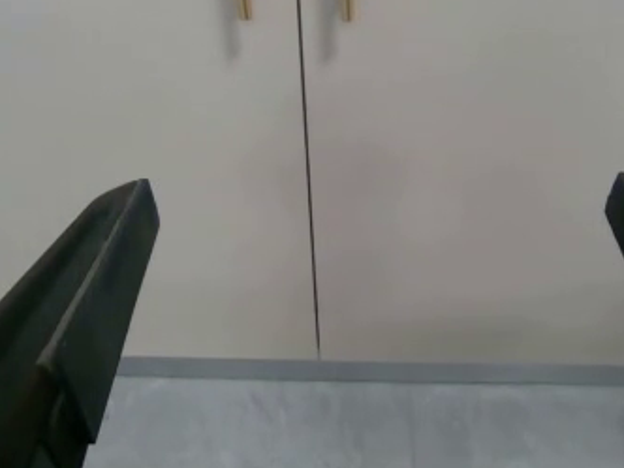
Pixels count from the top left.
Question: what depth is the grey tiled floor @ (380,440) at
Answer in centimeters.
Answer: ~81.0 centimeters

